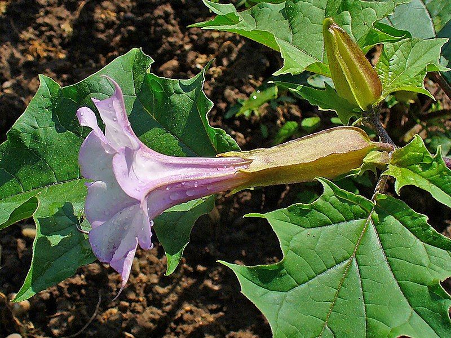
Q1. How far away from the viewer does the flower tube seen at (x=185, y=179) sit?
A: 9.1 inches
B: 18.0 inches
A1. A

